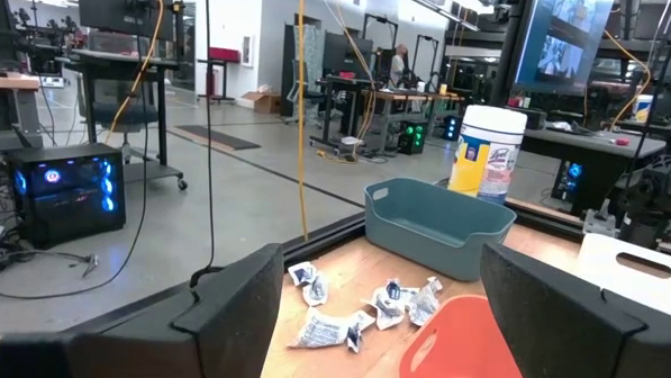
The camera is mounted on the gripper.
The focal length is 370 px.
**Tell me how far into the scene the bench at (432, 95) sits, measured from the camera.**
Its depth is about 430.9 centimetres.

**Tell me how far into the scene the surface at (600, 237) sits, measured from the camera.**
Its depth is about 45.0 centimetres.

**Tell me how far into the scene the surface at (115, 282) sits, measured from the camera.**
Its depth is about 170.0 centimetres.

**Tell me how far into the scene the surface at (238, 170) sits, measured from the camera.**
Its depth is about 333.7 centimetres.

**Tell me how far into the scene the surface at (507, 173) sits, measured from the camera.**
Its depth is about 61.2 centimetres.

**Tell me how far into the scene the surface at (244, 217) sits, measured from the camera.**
Its depth is about 246.2 centimetres.

